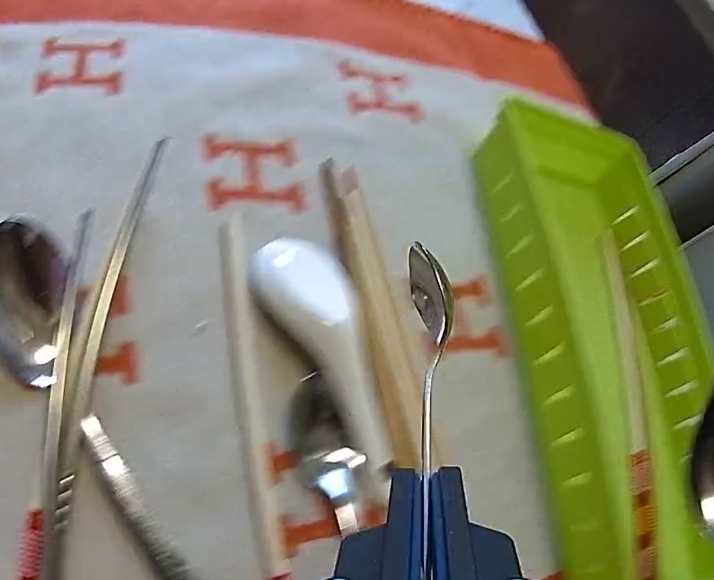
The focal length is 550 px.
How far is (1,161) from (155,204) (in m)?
0.082

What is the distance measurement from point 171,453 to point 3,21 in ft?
0.875

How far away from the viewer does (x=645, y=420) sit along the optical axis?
11.60 inches

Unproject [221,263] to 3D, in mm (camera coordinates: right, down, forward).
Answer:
(-59, -12, 237)

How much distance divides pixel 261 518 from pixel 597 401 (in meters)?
0.150

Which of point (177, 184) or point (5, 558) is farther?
point (177, 184)

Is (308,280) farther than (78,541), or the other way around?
(308,280)

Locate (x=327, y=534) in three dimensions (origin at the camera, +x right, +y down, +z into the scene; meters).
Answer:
(-0.013, 0.095, 0.201)

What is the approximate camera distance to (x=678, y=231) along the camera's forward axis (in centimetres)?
75.4

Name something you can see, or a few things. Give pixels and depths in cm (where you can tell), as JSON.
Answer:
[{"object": "large steel spoon", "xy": [22, 303], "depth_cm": 17.8}, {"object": "small teaspoon", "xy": [431, 298]}, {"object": "white spoon", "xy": [305, 298], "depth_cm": 22.4}]

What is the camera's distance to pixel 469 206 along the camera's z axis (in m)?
0.314

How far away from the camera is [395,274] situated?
0.889 ft

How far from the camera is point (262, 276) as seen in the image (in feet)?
0.759

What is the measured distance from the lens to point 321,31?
336 mm

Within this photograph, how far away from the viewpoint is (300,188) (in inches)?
10.71

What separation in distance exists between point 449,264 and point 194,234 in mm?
130

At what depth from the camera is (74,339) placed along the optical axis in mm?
195

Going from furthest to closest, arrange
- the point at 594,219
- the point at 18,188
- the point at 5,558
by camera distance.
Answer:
the point at 594,219, the point at 18,188, the point at 5,558
